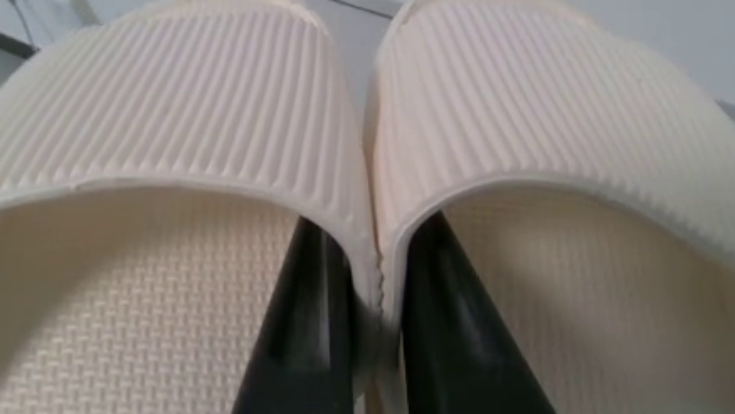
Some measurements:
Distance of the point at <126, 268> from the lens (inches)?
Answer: It's 5 in away.
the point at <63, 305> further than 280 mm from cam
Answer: No
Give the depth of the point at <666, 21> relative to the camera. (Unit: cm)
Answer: It's about 28 cm away.
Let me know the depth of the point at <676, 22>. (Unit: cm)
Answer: Close to 28 cm.
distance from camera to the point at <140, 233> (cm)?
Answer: Its depth is about 14 cm.
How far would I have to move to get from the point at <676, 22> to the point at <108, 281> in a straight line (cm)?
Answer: The distance is about 28 cm.
